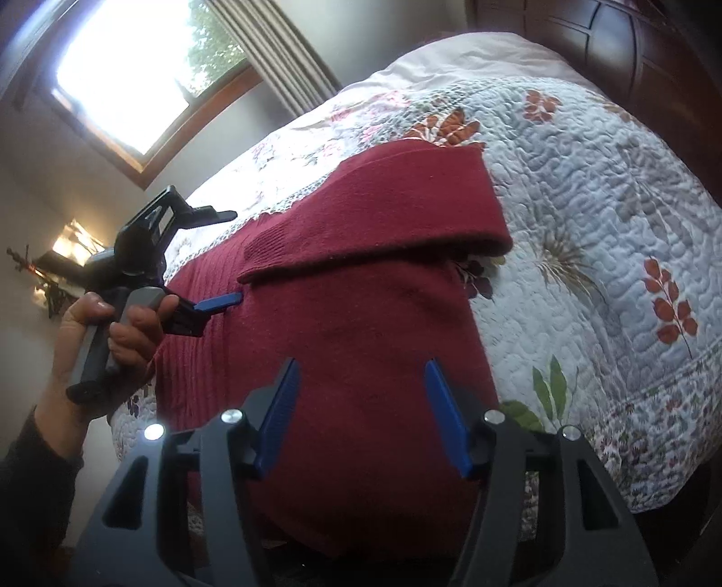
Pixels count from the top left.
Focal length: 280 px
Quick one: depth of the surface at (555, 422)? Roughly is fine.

~18 centimeters.

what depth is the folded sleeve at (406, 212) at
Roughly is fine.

~26 centimeters.

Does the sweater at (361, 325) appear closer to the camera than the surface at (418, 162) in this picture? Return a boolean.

True

